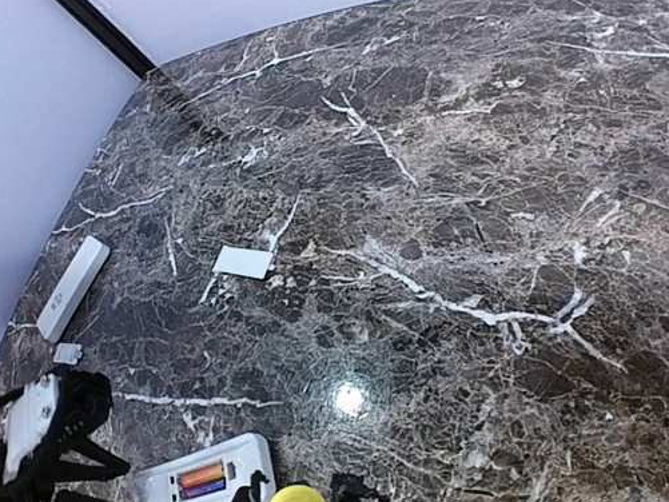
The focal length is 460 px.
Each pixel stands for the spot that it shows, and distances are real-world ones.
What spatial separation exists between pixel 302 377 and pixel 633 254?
0.231 m

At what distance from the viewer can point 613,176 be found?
0.267 meters

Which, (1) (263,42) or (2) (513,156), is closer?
(2) (513,156)

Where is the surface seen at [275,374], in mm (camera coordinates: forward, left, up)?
(315, 41, -88)

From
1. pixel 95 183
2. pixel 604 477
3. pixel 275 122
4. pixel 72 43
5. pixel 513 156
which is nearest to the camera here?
pixel 604 477

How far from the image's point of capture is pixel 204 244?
1.383ft

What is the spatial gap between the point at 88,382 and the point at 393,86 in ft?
1.155

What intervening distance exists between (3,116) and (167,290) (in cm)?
48.0

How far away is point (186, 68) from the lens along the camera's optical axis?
666mm

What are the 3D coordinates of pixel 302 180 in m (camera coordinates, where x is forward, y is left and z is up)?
(0.400, 0.028, 0.062)

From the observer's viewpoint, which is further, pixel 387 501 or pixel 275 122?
pixel 275 122

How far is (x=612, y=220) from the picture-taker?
0.837 ft

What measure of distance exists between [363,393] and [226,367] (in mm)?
118

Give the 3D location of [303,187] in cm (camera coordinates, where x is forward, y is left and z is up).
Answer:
(39.7, 2.7, 5.5)

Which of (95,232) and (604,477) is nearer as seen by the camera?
(604,477)

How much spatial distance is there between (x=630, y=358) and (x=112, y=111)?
0.853m

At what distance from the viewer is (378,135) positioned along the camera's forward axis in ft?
1.266

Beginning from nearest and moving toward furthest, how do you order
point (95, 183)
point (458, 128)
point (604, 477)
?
point (604, 477) < point (458, 128) < point (95, 183)

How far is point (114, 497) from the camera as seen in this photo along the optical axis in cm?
32.2

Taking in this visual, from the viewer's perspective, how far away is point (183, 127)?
564mm

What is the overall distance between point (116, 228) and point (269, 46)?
1.022ft

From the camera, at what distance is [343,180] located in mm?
378

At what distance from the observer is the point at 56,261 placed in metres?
0.573
